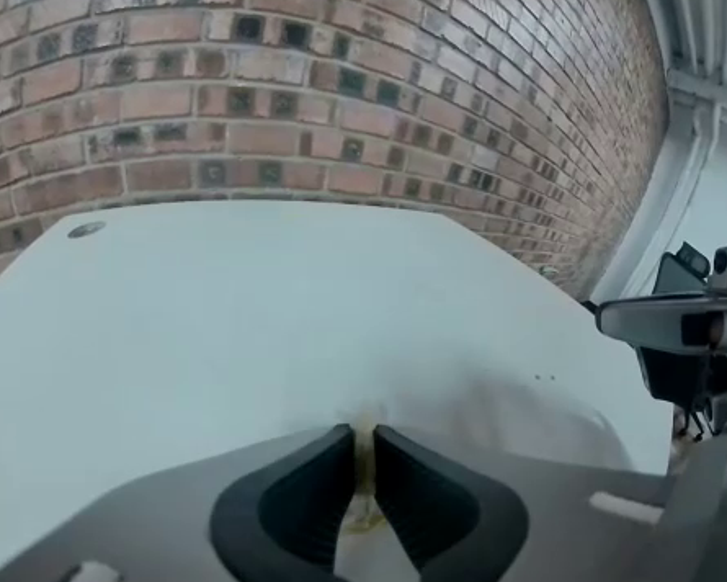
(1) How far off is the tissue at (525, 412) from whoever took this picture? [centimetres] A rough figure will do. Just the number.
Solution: 15
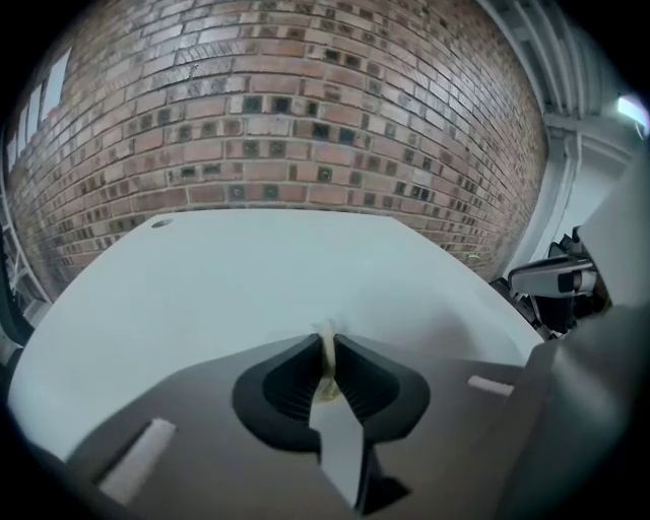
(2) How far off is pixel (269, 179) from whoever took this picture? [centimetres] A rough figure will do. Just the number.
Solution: 39
